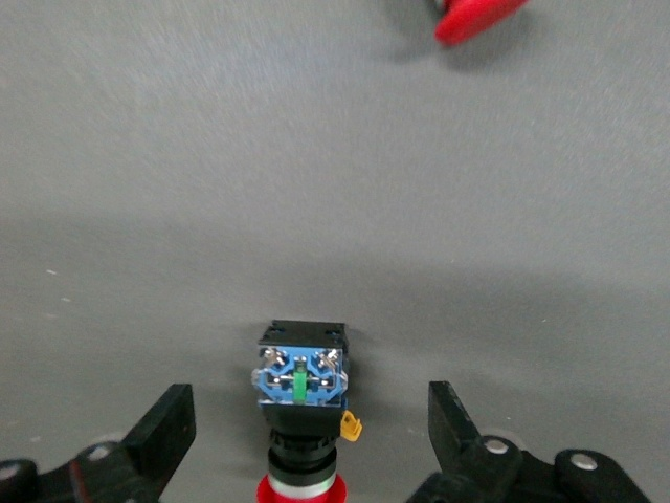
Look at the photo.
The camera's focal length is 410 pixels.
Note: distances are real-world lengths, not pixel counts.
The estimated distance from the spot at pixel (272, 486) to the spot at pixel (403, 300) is 9.8 centimetres.
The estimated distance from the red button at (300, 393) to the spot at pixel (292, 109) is 11.3 centimetres.
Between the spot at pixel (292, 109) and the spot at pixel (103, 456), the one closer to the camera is the spot at pixel (103, 456).
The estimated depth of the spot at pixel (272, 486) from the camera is 17.2 centimetres.
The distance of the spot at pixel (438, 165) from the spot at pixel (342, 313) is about 7.5 centimetres.
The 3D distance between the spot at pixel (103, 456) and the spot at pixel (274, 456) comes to 8.4 centimetres.
